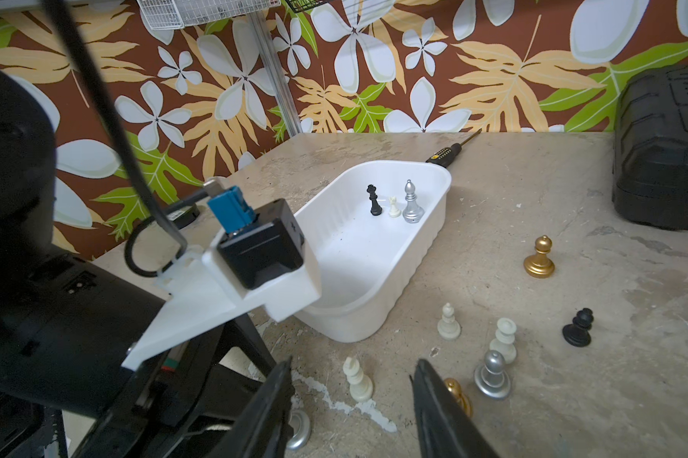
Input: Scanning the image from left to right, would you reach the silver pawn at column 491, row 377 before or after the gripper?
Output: after
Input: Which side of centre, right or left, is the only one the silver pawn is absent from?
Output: left
